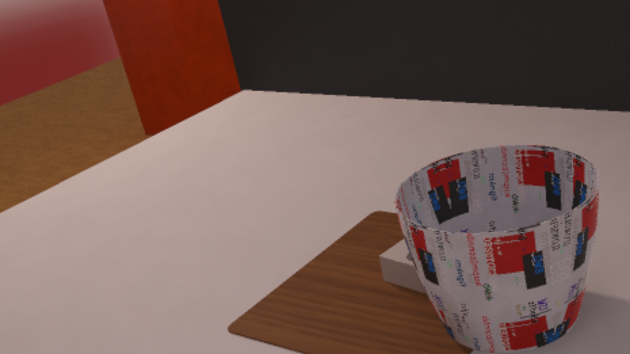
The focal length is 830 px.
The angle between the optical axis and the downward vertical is 68 deg.
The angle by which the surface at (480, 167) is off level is 85 deg.
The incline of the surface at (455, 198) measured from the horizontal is 81 deg.
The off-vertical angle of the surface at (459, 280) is 9 deg.
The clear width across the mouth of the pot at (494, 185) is 219 millimeters.
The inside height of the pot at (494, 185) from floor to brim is 165 millimeters.
